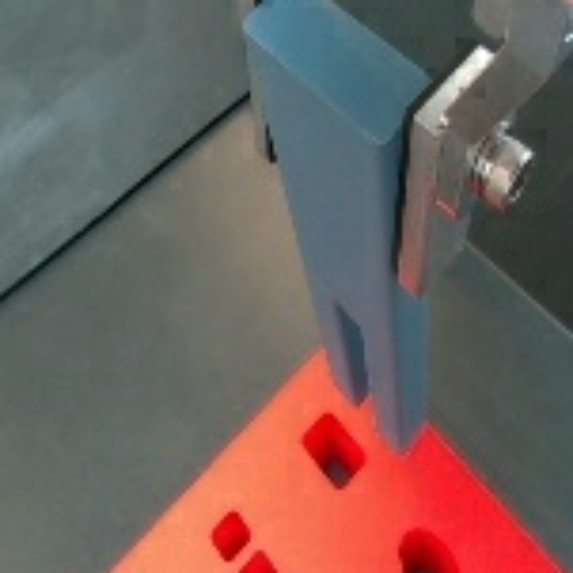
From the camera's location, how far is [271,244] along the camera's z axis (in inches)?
19.09

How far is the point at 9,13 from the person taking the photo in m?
0.505

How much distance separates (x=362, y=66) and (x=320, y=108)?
1.0cm

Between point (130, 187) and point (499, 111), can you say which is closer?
point (499, 111)

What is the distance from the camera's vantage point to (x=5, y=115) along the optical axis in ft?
1.649

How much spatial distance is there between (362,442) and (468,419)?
9.3 centimetres

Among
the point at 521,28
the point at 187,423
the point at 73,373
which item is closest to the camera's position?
the point at 521,28

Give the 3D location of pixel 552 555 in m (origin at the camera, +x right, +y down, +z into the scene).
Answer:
(0.160, 0.122, 0.343)

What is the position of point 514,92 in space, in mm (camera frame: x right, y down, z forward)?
(41, -26, 104)

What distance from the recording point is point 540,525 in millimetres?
353

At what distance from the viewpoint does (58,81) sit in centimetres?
51.7

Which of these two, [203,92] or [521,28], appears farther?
[203,92]

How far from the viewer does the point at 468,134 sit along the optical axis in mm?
103

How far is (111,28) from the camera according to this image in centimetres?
53.5

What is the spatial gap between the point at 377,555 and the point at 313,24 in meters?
0.244

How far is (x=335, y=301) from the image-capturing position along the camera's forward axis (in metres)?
0.179

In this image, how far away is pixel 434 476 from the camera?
0.327 m

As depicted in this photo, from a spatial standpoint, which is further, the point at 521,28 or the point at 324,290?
the point at 324,290

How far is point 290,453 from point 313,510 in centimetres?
3.0

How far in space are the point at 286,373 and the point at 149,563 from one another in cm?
14.2

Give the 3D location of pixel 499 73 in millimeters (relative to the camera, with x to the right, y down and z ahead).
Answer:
(38, -29, 105)

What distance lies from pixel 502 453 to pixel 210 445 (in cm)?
19.6

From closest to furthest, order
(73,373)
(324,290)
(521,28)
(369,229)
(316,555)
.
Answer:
(521,28), (369,229), (324,290), (316,555), (73,373)
